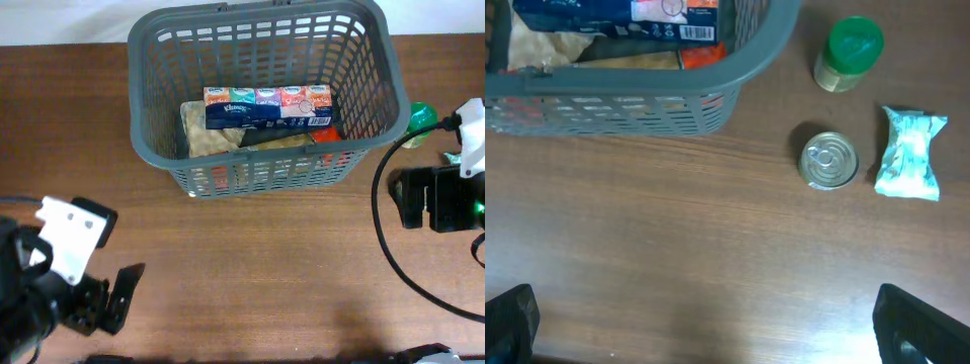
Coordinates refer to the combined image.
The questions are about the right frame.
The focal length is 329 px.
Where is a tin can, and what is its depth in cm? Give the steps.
Position in the image: (829, 162)
Edges: (799, 160), (858, 160)
Size in pixels = 858 - 799 = 59 px
Physical size ≈ 7.7 cm
Distance = focal length * physical size / size in pixels = 329 * 7.7 / 59 = 42.9 cm
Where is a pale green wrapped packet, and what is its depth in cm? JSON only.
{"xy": [909, 152], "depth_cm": 43.1}
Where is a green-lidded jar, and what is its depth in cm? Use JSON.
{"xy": [849, 53], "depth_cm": 39.9}
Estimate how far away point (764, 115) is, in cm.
48.3
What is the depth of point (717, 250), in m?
0.463
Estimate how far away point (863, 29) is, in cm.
39.8
